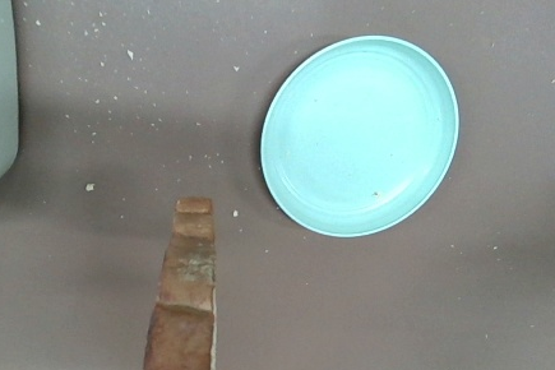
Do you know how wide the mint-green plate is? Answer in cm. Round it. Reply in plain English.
I'd say 20 cm.

